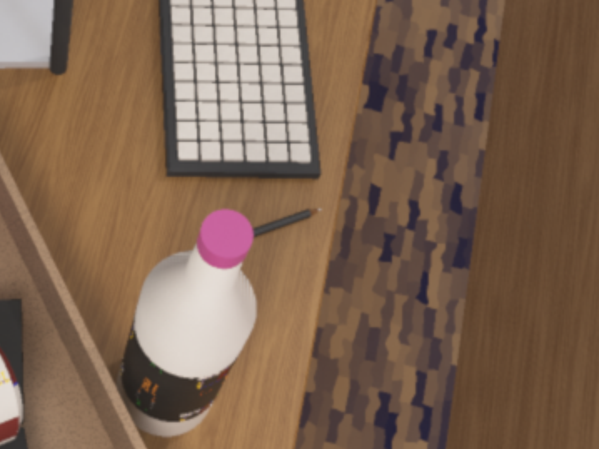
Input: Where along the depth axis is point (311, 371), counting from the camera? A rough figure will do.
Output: 1.9 metres
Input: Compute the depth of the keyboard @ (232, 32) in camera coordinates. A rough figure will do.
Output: 1.1 metres
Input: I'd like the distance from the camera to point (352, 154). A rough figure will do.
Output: 2.1 metres
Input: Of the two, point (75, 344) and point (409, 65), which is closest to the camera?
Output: Point (75, 344)
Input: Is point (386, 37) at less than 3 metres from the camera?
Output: Yes
